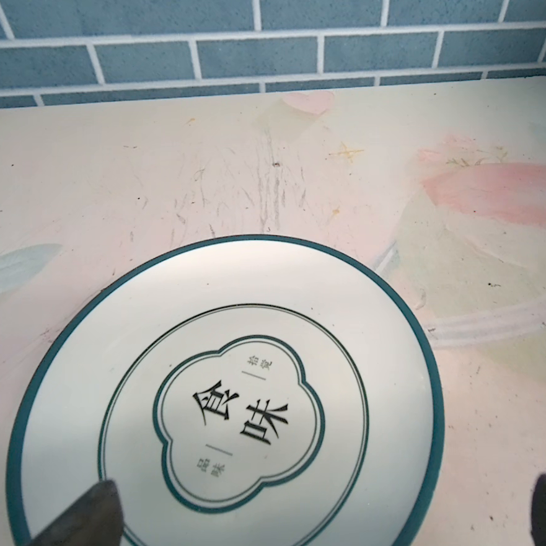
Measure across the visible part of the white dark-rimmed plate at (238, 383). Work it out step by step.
Physical span ≈ 18.2 cm
Edge pixels: (19, 411), (443, 413)
Apparent span = √((443 - 19)² + (413 - 411)²) = 424 px
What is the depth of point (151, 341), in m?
0.217
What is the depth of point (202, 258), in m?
0.245
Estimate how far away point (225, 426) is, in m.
0.187
